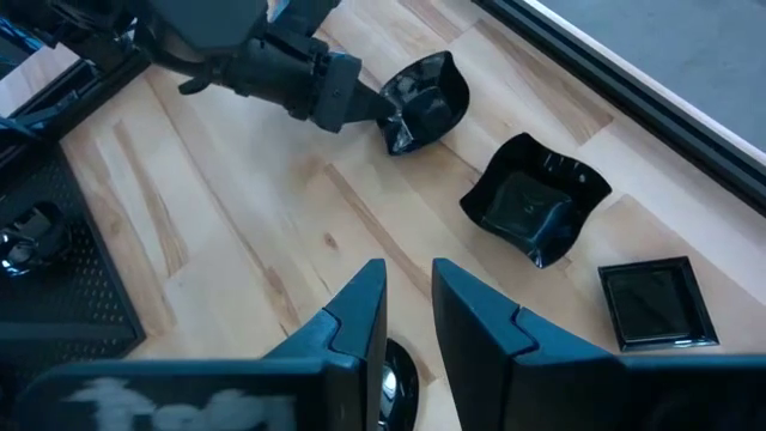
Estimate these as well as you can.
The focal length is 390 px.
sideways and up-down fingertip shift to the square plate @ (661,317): right by 8 in, down by 5 in
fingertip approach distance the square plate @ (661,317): 6 in
